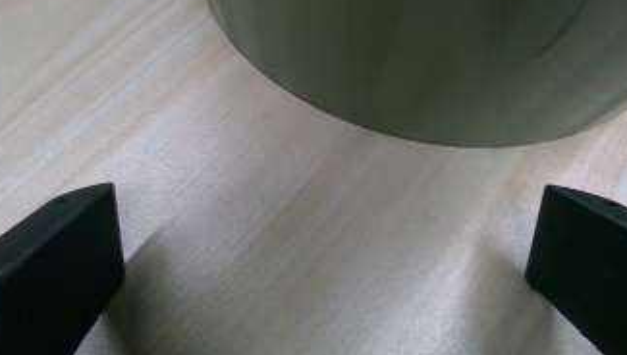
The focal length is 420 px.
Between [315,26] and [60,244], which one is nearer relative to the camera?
[60,244]

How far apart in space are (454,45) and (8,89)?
0.395ft

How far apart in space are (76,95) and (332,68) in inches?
2.93

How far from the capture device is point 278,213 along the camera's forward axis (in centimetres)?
10.4

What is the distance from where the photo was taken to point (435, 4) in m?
0.069

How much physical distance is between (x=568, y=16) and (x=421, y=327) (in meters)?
0.068

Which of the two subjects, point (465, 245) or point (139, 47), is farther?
point (139, 47)

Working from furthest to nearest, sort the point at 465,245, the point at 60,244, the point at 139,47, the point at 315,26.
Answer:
the point at 139,47
the point at 465,245
the point at 315,26
the point at 60,244

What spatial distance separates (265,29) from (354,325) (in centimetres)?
7.4

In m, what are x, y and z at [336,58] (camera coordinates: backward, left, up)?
(-0.098, -0.005, 0.028)

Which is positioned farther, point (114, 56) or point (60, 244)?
point (114, 56)

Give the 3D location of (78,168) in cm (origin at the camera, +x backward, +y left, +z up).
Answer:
(-10.6, 6.2, 0.2)

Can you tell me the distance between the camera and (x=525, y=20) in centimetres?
7.6

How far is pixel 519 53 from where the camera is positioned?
0.083 meters

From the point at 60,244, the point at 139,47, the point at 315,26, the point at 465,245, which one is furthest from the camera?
the point at 139,47

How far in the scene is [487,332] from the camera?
0.095 metres

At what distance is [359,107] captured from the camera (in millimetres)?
110

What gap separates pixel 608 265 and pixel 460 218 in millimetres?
37

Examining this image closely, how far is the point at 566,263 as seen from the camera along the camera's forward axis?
81mm

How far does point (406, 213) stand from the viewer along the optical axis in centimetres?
10.7

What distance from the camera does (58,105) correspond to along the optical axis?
0.374ft

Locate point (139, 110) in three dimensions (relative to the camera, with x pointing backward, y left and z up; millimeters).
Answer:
(-115, 49, 19)

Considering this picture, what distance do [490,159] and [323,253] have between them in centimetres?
5.3
